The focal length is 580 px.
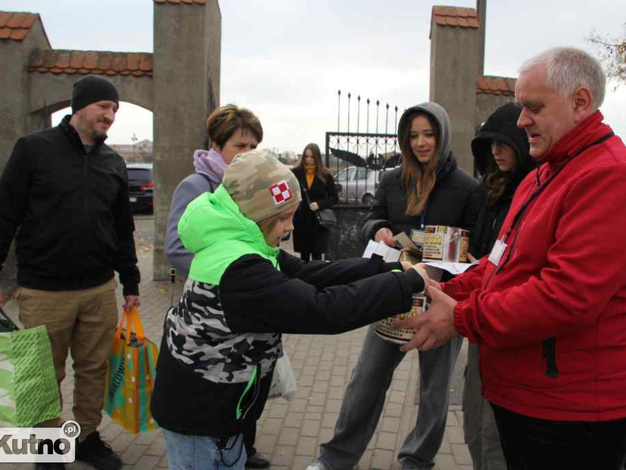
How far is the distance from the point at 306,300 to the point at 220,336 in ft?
1.05

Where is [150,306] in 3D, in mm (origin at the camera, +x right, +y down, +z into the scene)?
(-2057, 902, 7331)

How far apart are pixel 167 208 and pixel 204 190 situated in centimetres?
522

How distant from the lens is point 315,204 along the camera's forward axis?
777 cm

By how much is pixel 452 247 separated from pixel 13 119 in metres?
6.65

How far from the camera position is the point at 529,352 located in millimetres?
1788

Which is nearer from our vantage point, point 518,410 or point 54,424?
point 518,410

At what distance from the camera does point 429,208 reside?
316 centimetres

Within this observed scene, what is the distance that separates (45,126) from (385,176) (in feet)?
19.5

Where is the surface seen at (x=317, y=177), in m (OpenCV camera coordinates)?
(0.06, -0.79, 7.99)

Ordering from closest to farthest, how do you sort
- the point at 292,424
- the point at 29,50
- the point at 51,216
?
the point at 51,216
the point at 292,424
the point at 29,50

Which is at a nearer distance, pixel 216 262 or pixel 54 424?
pixel 216 262

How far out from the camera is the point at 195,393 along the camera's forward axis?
1.92 meters

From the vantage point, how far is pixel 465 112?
25.5 ft

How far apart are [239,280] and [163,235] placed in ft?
21.9

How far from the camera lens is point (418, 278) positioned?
6.15 ft

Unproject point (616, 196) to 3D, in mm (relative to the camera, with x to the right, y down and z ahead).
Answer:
(844, -106, 1603)

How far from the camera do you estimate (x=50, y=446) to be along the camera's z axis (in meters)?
3.14

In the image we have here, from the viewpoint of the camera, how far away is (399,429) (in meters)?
3.95

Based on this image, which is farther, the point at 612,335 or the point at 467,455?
the point at 467,455

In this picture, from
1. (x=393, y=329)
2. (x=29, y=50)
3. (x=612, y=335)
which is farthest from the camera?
(x=29, y=50)

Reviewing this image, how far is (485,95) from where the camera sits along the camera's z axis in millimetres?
7956

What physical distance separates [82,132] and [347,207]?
6.31 m
